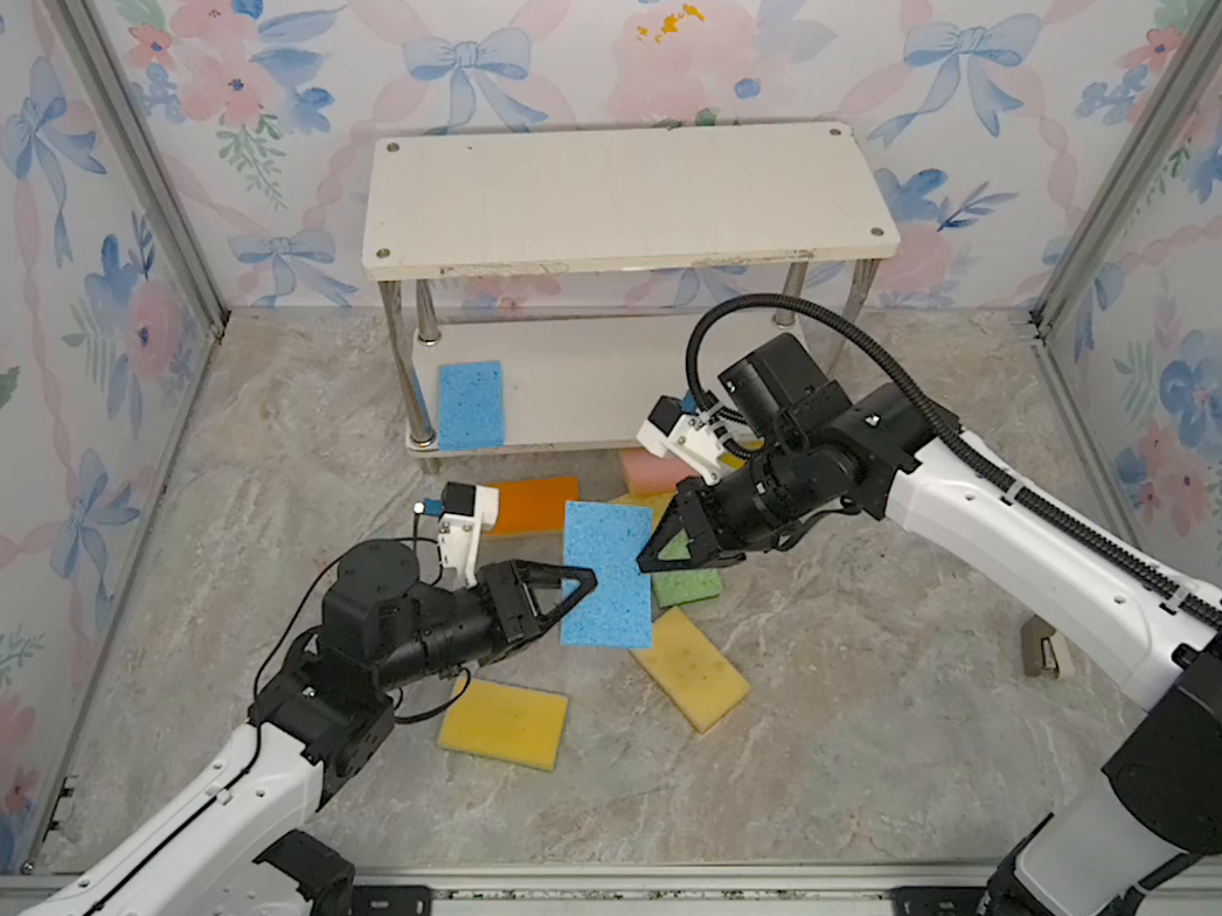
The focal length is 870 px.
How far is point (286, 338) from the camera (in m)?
1.208
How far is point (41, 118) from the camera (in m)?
0.886
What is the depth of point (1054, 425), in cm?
111.7
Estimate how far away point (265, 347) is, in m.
1.201
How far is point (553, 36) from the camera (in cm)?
96.6
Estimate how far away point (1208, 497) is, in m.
0.958
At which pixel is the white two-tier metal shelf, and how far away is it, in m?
(701, 192), 0.856 m
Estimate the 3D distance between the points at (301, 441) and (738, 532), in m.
0.631
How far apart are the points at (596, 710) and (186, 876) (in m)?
0.467
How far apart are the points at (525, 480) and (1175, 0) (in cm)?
87.9
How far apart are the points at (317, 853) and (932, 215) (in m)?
1.012
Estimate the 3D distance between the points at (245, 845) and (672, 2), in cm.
86.2
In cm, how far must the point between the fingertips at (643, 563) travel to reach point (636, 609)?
4.0
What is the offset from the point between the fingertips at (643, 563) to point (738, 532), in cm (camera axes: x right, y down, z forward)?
6.9, -3.8, -7.3
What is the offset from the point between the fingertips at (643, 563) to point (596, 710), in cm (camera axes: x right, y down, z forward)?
-3.8, 17.3, 13.3
